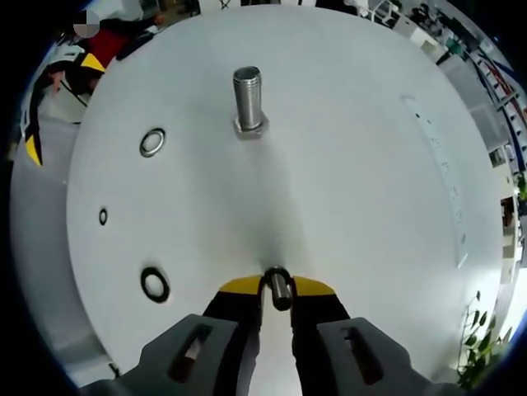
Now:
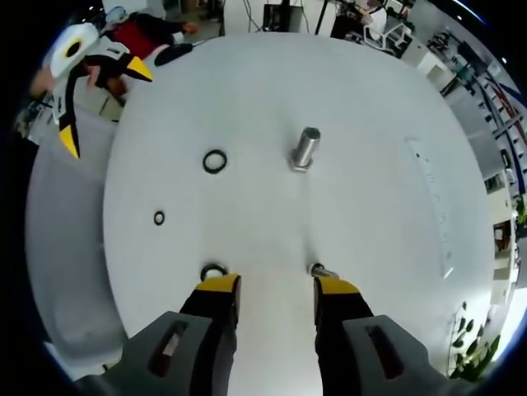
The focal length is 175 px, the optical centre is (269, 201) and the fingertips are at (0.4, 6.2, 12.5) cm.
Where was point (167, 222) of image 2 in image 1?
[109, 221]
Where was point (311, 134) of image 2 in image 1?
[246, 75]
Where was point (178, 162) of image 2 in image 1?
[119, 151]
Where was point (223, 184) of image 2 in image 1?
[159, 167]
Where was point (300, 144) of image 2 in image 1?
[239, 96]
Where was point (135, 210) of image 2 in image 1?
[85, 211]
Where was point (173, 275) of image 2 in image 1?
[119, 281]
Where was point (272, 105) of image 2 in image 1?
[223, 70]
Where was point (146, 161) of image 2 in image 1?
[95, 157]
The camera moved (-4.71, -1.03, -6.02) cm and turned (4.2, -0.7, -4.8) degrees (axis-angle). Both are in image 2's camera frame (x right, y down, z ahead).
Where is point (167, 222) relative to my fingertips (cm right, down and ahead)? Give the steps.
Same point in image 1: (109, 221)
Lens distortion: too large to triangulate
Estimated depth ≈ 18.9 cm
Right of the camera ≈ -12.7 cm
Down from the camera ≈ 2.6 cm
From the fingertips = (right, down, depth) - fingertips = (-12.7, 2.6, 18.9) - (0.4, 6.2, 12.5) = (-13.1, -3.6, 6.4) cm
Between the fingers? no
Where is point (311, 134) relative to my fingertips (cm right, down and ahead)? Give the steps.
Same point in image 1: (246, 75)
Lens distortion: too large to triangulate
Estimated depth ≈ 15.7 cm
Right of the camera ≈ 4.0 cm
Down from the camera ≈ -6.4 cm
From the fingertips = (right, down, depth) - fingertips = (4.0, -6.4, 15.7) - (0.4, 6.2, 12.5) = (3.6, -12.6, 3.2) cm
Between the fingers? no
